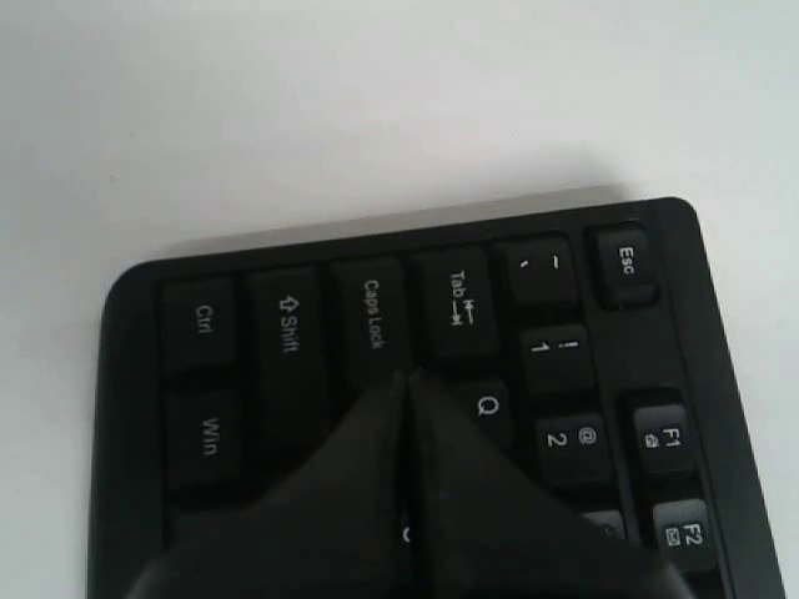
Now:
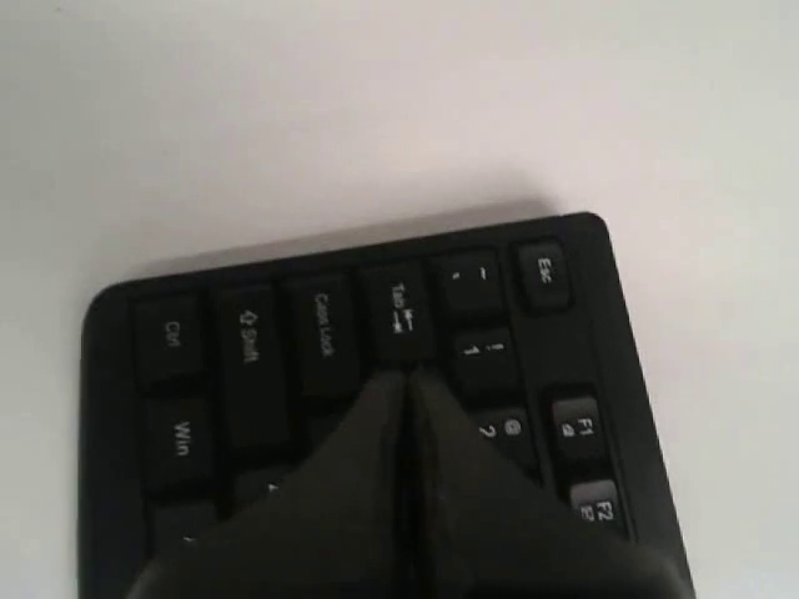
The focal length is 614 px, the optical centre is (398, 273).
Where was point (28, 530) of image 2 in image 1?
[35, 535]
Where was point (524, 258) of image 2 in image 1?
[603, 247]
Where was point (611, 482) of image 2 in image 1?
[700, 501]
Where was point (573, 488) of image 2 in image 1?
[657, 507]
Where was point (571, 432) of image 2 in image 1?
[655, 443]
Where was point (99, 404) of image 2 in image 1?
[119, 396]
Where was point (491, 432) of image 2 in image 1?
[562, 440]
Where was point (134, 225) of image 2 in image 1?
[161, 199]
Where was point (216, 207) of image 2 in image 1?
[252, 183]
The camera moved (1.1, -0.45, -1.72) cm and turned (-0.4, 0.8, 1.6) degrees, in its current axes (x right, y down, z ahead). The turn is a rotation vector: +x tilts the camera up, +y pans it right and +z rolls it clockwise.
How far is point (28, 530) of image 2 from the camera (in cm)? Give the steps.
Match in image 1: (35, 535)
Lens distortion: small
Corrected for the turn = (35, 535) rotated by (0.4, -0.8, -1.6) degrees = (32, 542)
Parallax in y = 542 - 530 = 12 px
Pixels from centre = 542 - 273 = 269 px
Depth = (focal length · move down - pixels from centre · move ahead) / parallax = (614 · (-0.45) - 269 · (-1.72)) / 12 = (-276.3 - (-462.68)) / 12 = 186.38 / 12 = 15.5 cm
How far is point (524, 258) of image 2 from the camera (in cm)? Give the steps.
Match in image 1: (603, 247)
Lens distortion: small
Corrected for the turn = (603, 247) rotated by (0.4, -0.8, -1.6) degrees = (593, 237)
Parallax in x = 593 - 524 = 69 px
Pixels from centre = 593 - 398 = 195 px
Depth = (focal length · move right - pixels from centre · move ahead) / parallax = (614 · 1.1 - 195 · (-1.72)) / 69 = (675.4 - (-335.4)) / 69 = 1010.8 / 69 = 14.6 cm
